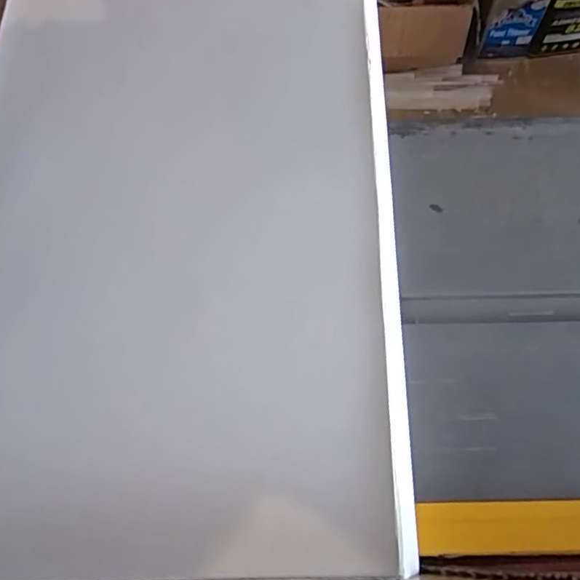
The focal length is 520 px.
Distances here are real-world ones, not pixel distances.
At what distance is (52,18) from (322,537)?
17.85 inches

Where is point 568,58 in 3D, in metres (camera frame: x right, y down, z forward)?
(0.756, -0.626, 1.337)

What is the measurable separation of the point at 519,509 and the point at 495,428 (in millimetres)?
48

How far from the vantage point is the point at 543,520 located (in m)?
0.317

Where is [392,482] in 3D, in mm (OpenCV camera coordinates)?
(62, 112, 311)

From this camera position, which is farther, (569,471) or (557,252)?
(557,252)

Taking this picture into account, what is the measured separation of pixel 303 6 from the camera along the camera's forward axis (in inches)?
17.27

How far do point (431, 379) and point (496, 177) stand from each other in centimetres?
16.6

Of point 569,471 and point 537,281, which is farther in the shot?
point 537,281

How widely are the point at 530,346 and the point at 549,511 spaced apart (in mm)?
102

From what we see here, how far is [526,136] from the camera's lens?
1.315ft

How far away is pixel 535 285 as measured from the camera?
0.368 meters

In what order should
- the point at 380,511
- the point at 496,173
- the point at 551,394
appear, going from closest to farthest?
the point at 380,511, the point at 551,394, the point at 496,173

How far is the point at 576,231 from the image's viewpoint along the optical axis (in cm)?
37.4

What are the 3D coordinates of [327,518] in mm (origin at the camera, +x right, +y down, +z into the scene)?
(23, 130, 307)

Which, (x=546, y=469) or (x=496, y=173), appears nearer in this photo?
(x=546, y=469)

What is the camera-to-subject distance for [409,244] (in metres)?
0.385

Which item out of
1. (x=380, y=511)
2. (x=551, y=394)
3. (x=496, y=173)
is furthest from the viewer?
(x=496, y=173)

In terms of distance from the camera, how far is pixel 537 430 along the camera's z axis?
1.093 feet

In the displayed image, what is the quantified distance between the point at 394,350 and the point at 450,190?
138mm

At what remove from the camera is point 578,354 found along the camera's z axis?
34.5 cm

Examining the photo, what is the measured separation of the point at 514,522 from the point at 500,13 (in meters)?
1.300

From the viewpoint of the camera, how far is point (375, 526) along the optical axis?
0.303m
